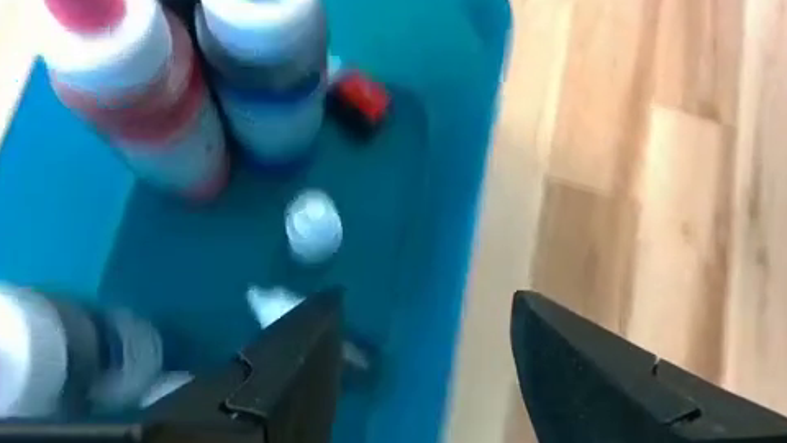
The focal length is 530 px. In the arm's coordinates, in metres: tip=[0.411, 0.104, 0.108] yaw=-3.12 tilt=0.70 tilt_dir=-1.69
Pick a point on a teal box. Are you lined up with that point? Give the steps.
Teal box: at (418, 171)
Going straight down, the gripper lands at: (387, 360)
Gap right in the image ≈ 0.012 m
Gap up in the image ≈ 0.074 m
Image right, in the arm's axes = (cos(yaw), sin(yaw)) = (cos(-3.12), sin(-3.12)) = (-1.000, -0.022)
Image up, in the arm's axes = (-sin(yaw), cos(yaw)) = (0.022, -1.000)
Move = gap right × image right + gap up × image up = 0.012 × (-1.000, -0.022) + 0.074 × (0.022, -1.000) = (-0.010, -0.074) m
Goal = tip + move = (0.411, 0.104) + (-0.010, -0.074) = (0.401, 0.030) m
Distance to move = √((-0.010)² + (-0.074)²) = 0.075 m
Lined up (within 0.02 m)? 0.075 ≥ 0.02, so no
